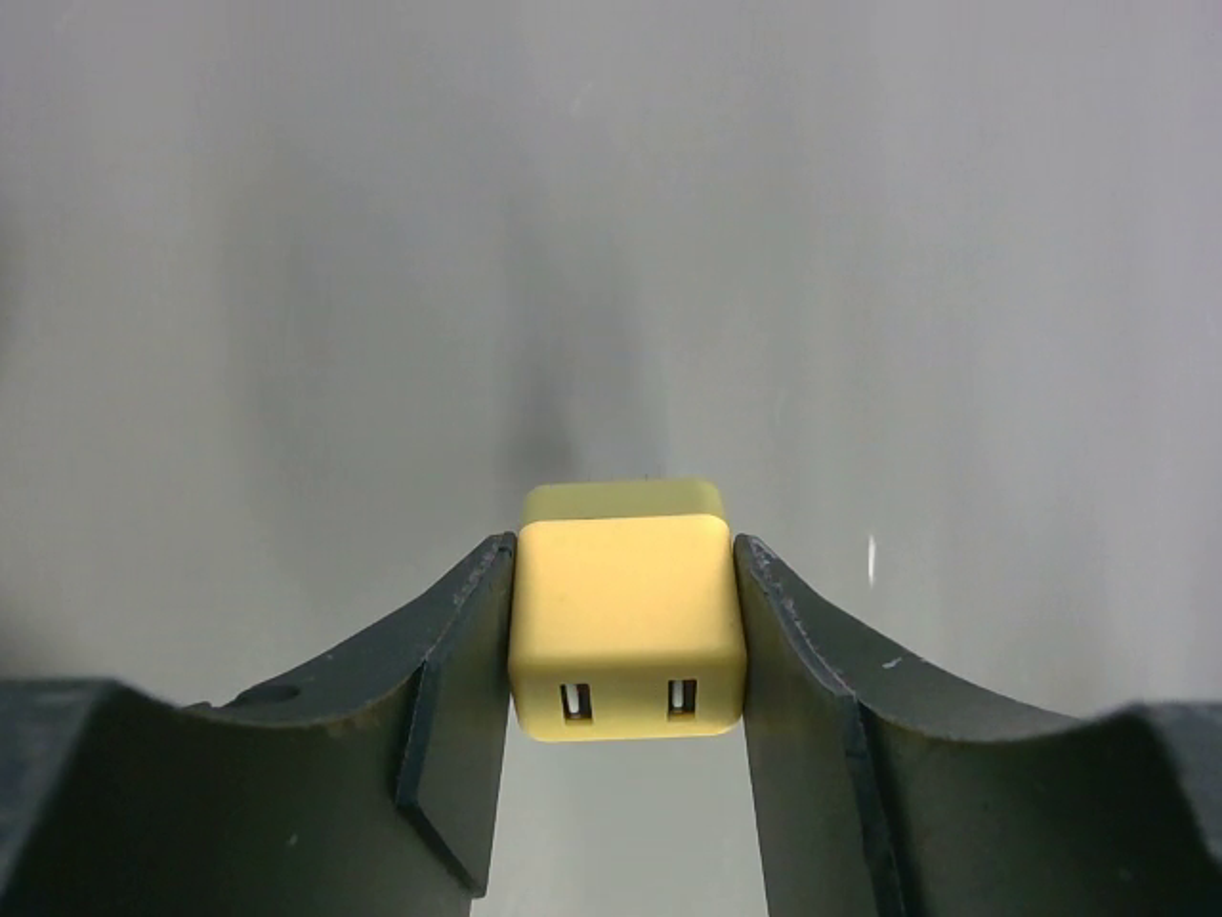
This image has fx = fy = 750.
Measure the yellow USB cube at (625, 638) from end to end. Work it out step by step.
True span ~ 4.9 cm
Endpoints: (619, 481), (630, 737)
Span in the image = sqrt((630 - 619)**2 + (737 - 481)**2) = 256 px
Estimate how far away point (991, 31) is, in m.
0.226
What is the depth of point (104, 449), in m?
0.164
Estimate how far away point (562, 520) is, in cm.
14.4
